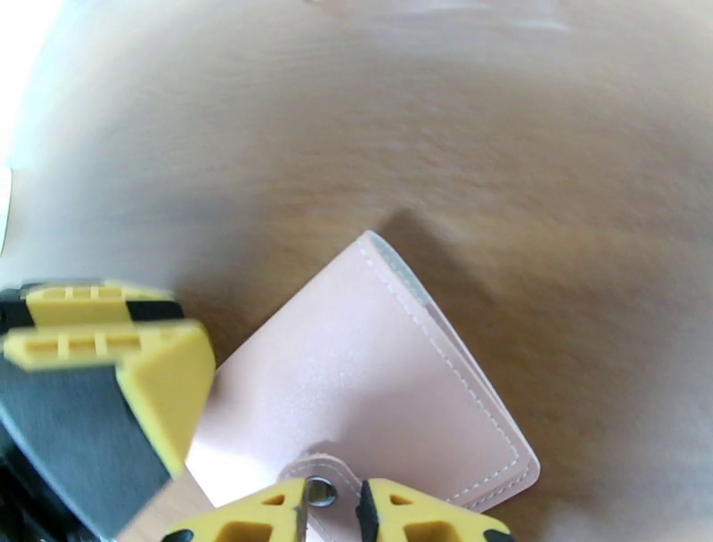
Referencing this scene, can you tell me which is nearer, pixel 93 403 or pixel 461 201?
pixel 93 403

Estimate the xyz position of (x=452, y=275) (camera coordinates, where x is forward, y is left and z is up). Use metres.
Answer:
(0.096, -0.026, 0.005)

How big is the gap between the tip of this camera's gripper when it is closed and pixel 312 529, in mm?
24

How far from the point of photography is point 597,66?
73 millimetres

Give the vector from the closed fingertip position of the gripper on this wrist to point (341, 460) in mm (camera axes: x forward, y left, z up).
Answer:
(1, 5, 6)

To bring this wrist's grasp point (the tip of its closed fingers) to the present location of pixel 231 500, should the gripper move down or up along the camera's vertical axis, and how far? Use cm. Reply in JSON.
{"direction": "down", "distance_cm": 1.9}

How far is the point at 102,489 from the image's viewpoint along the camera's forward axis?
2.63 inches

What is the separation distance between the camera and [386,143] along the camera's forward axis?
3.97 inches

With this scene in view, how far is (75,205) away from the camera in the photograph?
18.0cm

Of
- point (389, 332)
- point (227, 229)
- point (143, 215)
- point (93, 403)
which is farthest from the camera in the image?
point (143, 215)

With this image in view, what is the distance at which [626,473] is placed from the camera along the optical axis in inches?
2.95

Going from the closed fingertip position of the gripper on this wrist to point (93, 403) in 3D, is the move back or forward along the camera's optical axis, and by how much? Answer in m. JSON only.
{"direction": "back", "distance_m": 0.027}

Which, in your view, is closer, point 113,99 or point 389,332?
point 389,332

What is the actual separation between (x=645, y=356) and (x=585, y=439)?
28 mm

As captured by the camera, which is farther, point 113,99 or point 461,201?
point 113,99

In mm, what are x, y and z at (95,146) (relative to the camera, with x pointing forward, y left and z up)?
(169, 152, 88)

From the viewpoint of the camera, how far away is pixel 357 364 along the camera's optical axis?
9.0 centimetres

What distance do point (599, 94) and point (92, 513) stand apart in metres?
0.18

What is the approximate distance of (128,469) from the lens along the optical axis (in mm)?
71

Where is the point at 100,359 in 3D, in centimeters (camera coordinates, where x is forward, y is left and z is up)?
(6.6, 5.3, -1.4)

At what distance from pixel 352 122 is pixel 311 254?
4.2 cm

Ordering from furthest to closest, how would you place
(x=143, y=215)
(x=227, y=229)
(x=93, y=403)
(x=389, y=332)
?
(x=143, y=215) > (x=227, y=229) > (x=389, y=332) > (x=93, y=403)

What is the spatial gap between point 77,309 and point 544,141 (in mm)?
148

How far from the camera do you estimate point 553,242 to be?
84 mm

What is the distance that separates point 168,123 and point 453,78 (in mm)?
121

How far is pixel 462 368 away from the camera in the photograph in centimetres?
8.3
